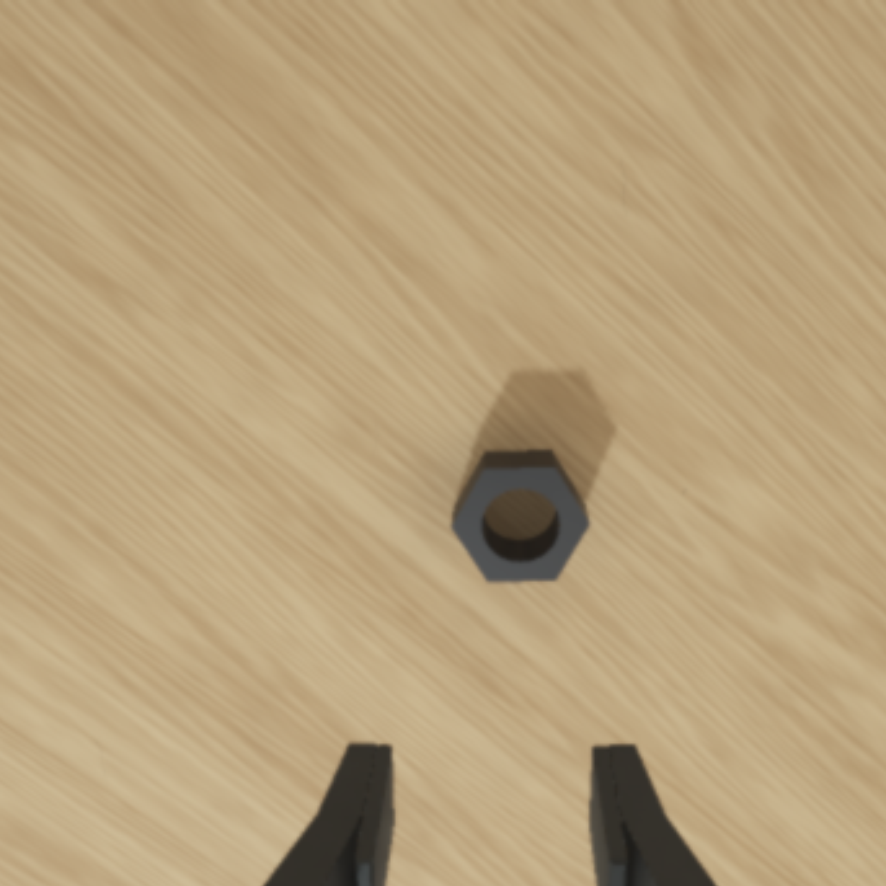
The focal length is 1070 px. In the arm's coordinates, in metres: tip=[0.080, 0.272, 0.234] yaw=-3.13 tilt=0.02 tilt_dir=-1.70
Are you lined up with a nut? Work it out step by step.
Nut: pixel (530, 551)
Spot straight below the gripper: (493, 481)
Offset right in the image ≈ 0.010 m
Offset up in the image ≈ -0.016 m
Image right, in the arm's axes = (cos(yaw), sin(yaw)) = (cos(-3.13), sin(-3.13)) = (-1.000, -0.012)
Image up, in the arm's axes = (-sin(yaw), cos(yaw)) = (0.012, -1.000)
Move = offset right × image right + offset up × image up = 0.010 × (-1.000, -0.012) + (-0.016) × (0.012, -1.000) = (-0.010, 0.016) m
Target = tip + move = (0.080, 0.272) + (-0.010, 0.016) = (0.070, 0.288) m
Distance to move = √((-0.010)² + 0.016²) = 0.019 m
Lined up (within 0.02 m)? 0.019 < 0.02, so yes
